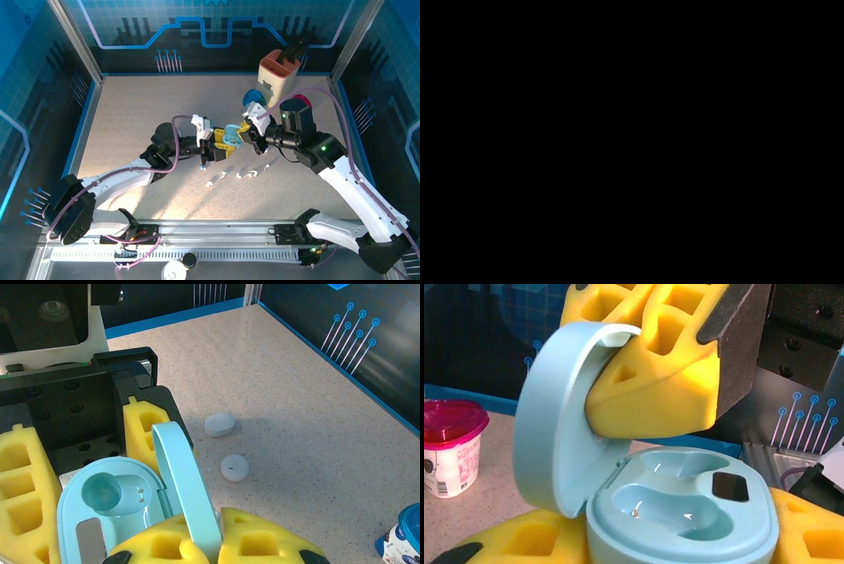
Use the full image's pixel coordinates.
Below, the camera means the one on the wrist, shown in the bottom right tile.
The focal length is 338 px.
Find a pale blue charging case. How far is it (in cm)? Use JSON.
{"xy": [683, 514], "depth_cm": 6.9}
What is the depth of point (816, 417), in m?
0.69
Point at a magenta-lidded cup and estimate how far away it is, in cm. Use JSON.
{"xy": [445, 445], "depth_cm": 40.0}
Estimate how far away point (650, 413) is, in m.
0.09
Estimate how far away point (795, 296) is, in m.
0.12
